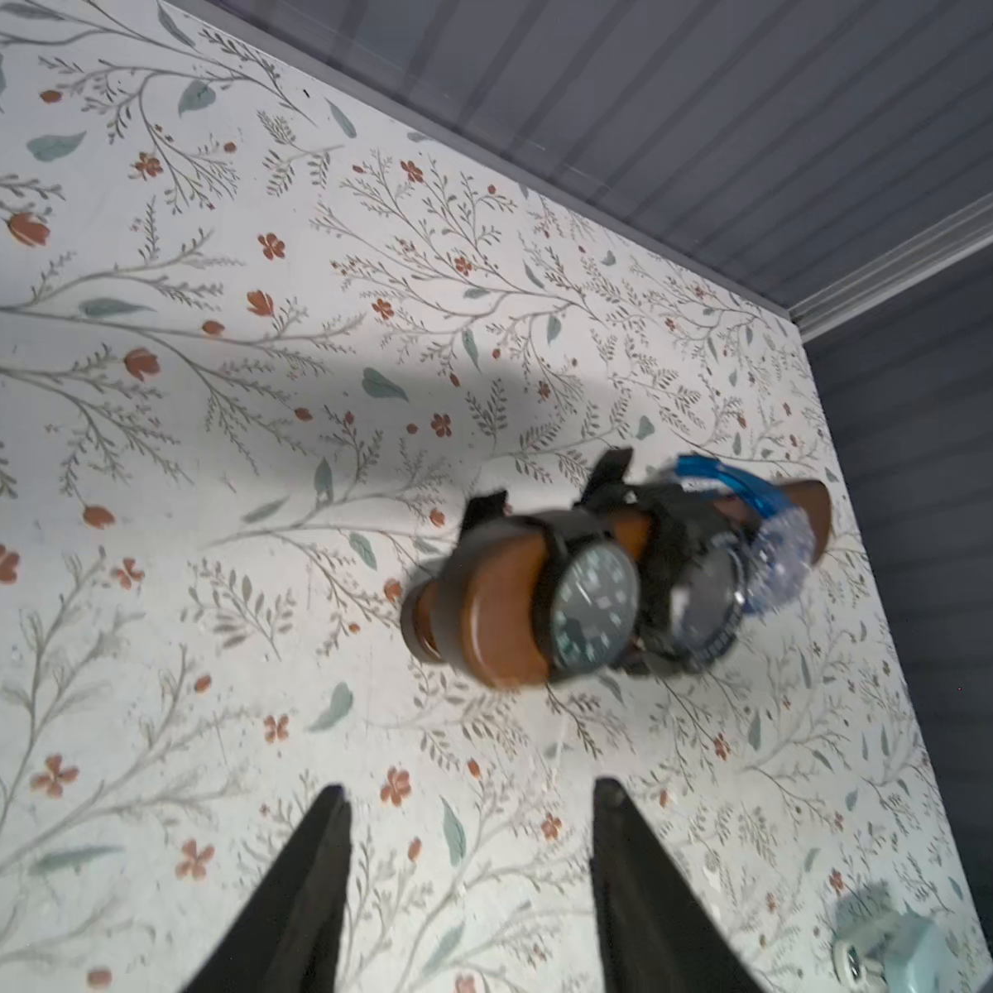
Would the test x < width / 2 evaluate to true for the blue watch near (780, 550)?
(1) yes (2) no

(2)

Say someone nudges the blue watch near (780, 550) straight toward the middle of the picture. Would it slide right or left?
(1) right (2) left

(2)

